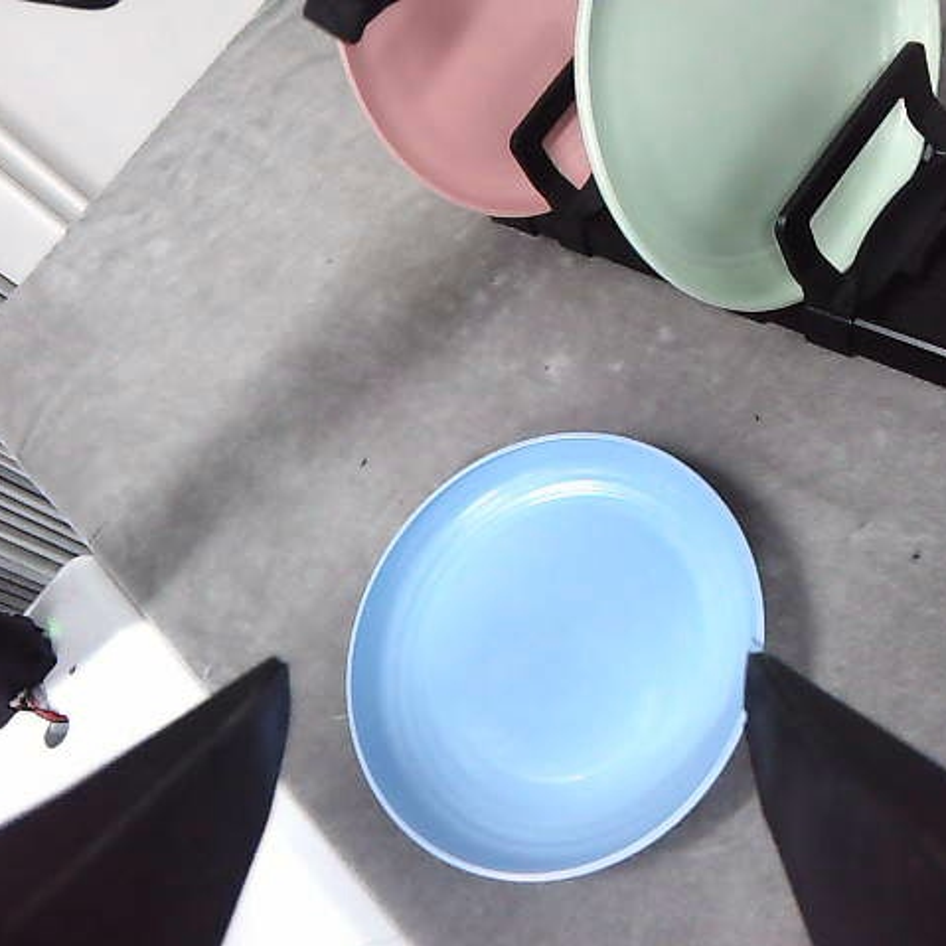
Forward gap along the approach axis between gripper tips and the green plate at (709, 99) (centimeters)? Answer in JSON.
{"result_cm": 31.0}
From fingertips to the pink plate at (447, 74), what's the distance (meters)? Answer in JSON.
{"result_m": 0.447}
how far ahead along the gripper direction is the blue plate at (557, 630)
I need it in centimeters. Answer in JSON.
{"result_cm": 24.6}
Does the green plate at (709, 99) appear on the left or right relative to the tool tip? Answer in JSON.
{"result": "right"}
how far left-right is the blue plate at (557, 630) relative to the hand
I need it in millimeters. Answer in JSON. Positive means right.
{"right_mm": 20}
